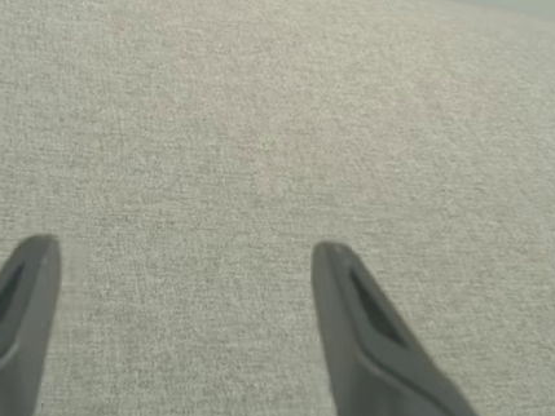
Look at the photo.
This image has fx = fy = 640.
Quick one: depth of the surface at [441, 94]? It's 36.2 centimeters away.
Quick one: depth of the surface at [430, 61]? It's 39.0 centimeters away.
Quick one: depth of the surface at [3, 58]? It's 25.6 centimeters away.
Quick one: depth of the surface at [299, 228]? It's 24.6 centimeters away.
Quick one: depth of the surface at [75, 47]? It's 27.9 centimeters away.
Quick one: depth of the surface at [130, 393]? It's 17.6 centimeters away.
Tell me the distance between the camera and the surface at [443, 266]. Around 26.0 centimeters.
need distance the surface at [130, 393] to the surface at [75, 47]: I'd say 17.1 centimeters.
